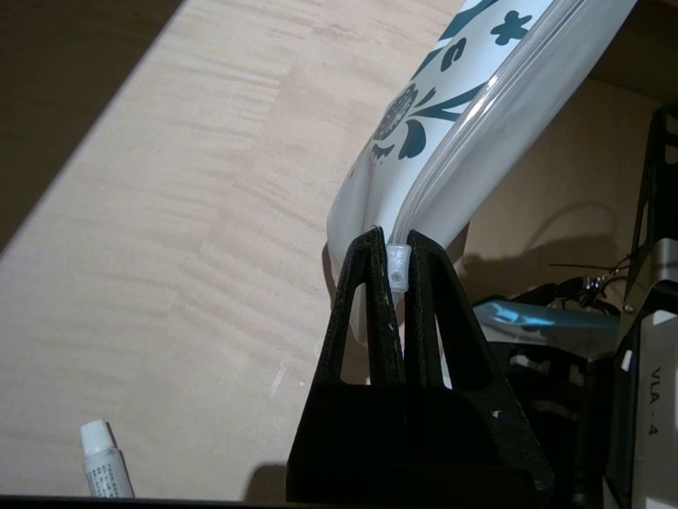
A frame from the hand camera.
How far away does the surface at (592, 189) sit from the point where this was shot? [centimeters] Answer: 120.6 centimeters
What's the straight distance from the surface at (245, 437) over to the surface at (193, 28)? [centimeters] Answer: 23.7 centimeters
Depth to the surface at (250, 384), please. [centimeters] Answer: 20.0 centimeters
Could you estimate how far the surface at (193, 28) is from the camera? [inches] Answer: 11.1 inches
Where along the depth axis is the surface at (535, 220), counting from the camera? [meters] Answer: 1.139 meters
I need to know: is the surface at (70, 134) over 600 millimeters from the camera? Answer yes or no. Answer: No
